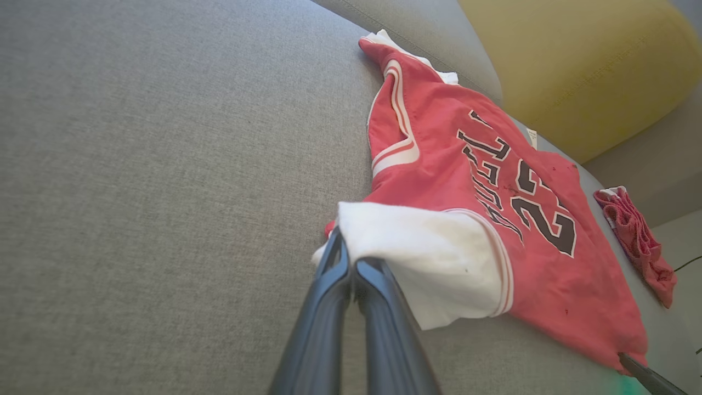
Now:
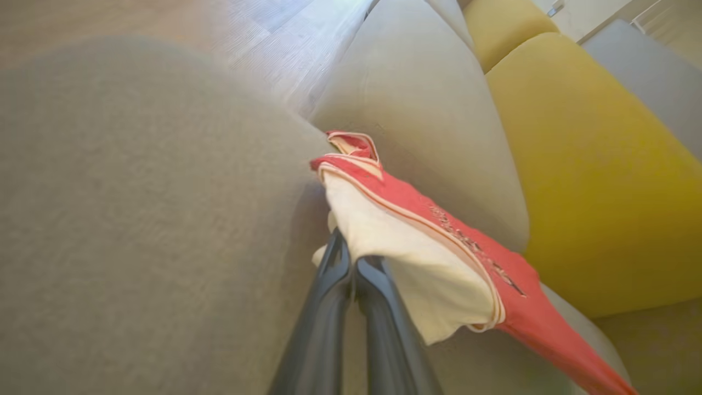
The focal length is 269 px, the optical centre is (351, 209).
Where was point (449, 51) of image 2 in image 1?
out of view
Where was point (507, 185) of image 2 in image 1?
[474, 53]
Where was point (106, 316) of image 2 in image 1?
[163, 35]
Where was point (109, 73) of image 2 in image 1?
out of view
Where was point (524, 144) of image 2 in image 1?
[488, 26]
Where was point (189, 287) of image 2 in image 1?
[214, 32]
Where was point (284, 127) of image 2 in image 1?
out of view
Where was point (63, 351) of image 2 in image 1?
[140, 45]
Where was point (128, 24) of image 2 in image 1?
out of view
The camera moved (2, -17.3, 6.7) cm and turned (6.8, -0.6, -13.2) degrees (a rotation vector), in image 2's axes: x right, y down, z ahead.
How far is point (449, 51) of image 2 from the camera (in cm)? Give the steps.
Match in image 1: out of view, so can't triangulate
Estimated depth ≈ 91.2 cm
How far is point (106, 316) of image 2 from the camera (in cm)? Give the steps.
Match in image 1: (163, 35)
Lens distortion: too large to triangulate
Estimated depth ≈ 12.4 cm
